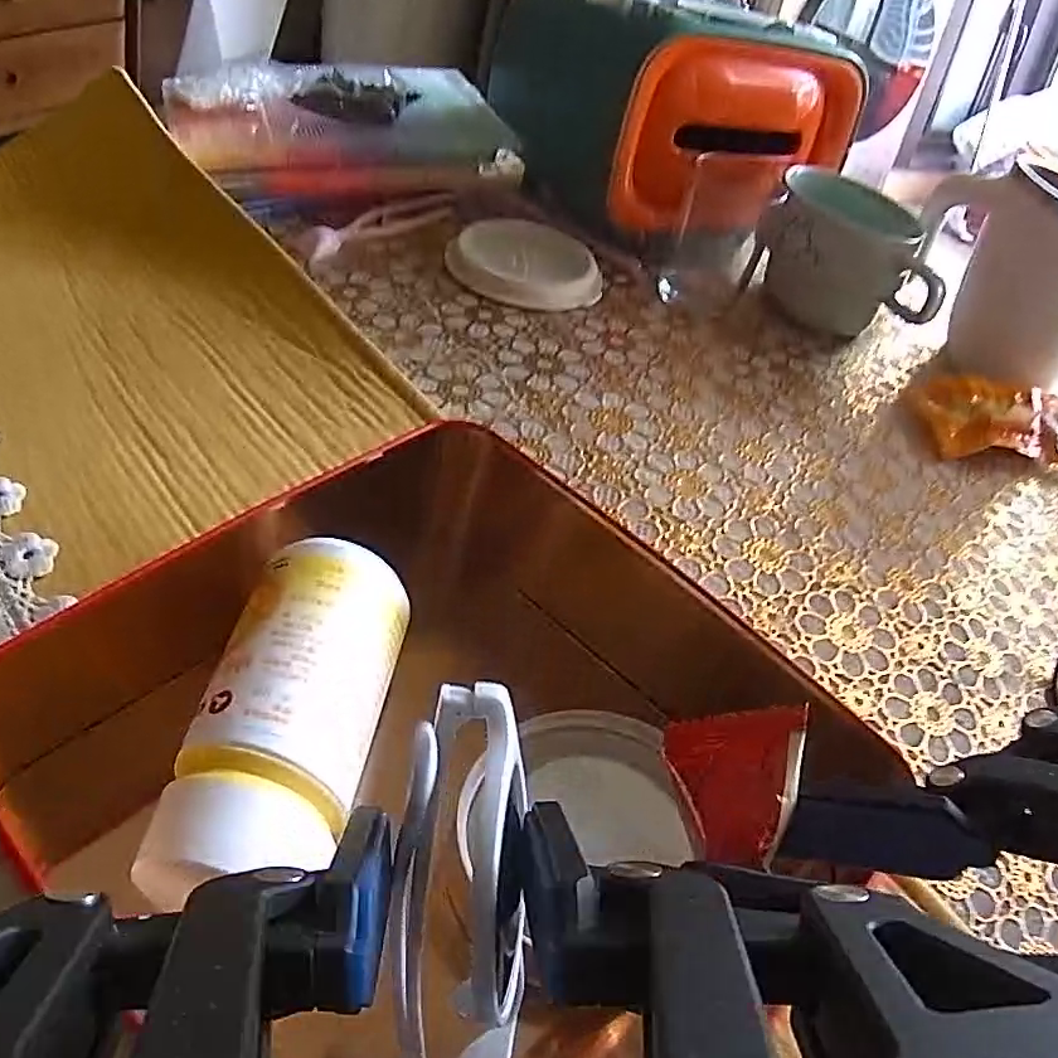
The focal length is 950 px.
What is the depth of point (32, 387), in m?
0.367
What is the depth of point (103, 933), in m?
0.087
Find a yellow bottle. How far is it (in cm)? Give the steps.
Pixel: (296, 709)
Opposite edges: (199, 704), (363, 772)
Span in the image = √((363 - 199)² + (772 - 704)²) = 178 px
Real span ≈ 4.3 cm
Depth = focal length × real span / span in the image = 950 × 4.3 / 178 = 22.9 cm
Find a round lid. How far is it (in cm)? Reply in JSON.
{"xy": [592, 785], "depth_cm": 24.7}
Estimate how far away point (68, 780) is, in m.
0.247
